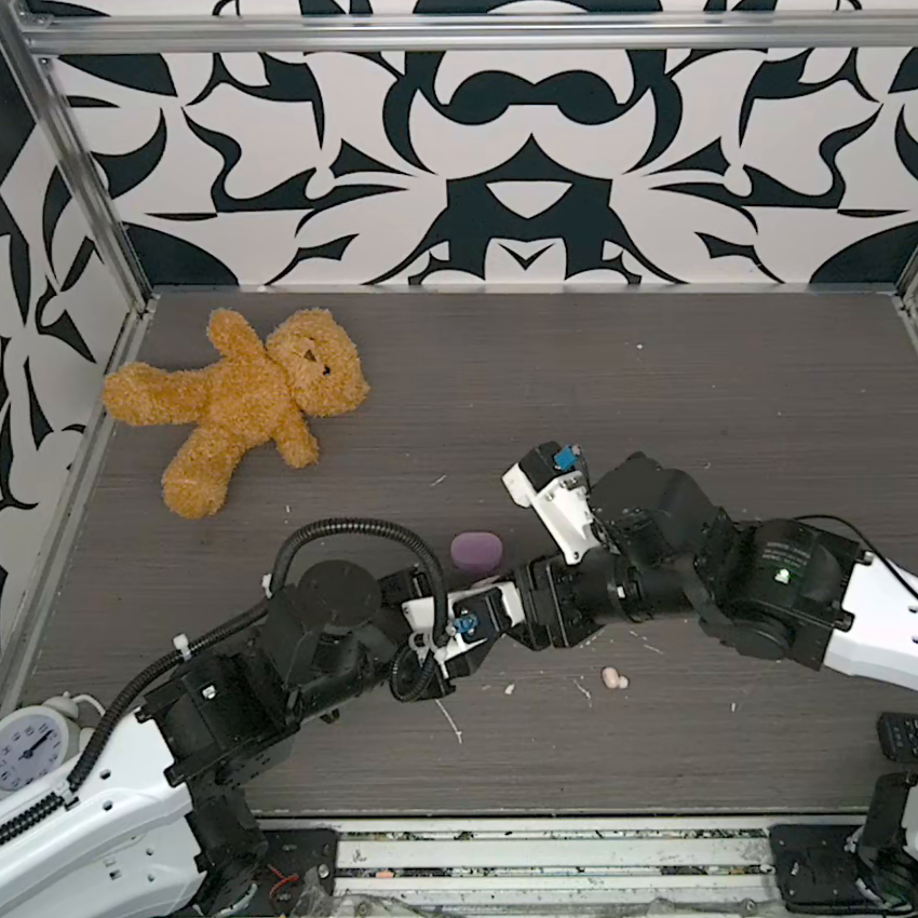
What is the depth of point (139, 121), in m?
1.05
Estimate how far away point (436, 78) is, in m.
1.03
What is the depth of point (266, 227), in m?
1.20
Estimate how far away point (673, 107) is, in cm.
106.5
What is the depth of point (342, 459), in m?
1.06
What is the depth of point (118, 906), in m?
0.57
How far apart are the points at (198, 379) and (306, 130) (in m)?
0.35
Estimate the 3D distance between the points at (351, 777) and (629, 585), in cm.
41.7
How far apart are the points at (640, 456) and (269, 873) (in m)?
0.54
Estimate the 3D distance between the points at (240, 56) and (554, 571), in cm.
74.6
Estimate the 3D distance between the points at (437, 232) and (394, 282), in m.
0.12
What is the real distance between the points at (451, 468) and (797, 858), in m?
0.55
